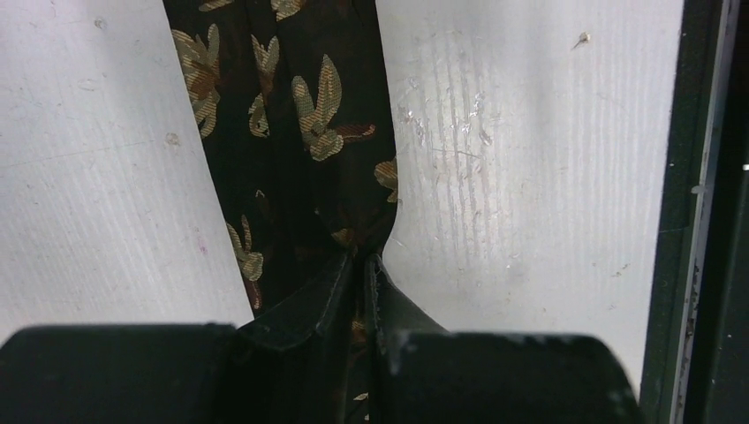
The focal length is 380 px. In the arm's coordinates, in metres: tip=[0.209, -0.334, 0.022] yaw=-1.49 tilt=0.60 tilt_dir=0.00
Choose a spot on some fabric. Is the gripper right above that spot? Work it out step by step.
Fabric: at (282, 62)
Spot straight below the gripper: (358, 249)
Error right in the picture: about -0.026 m
Error up in the picture: about 0.071 m
Picture right, in the arm's axes = (cos(yaw), sin(yaw)) = (cos(-1.49), sin(-1.49)) = (0.081, -0.997)
Picture up, in the arm's axes = (-sin(yaw), cos(yaw)) = (0.997, 0.081)
Move = error right * picture right + error up * picture up = -0.026 * (0.081, -0.997) + 0.071 * (0.997, 0.081) = (0.069, 0.032) m
New position = tip + move = (0.209, -0.334) + (0.069, 0.032) = (0.278, -0.302) m
Length of the move = sqrt(0.069^2 + 0.032^2) = 0.076 m
Lined up (within 0.02 m)? 0.076 >= 0.02, so no
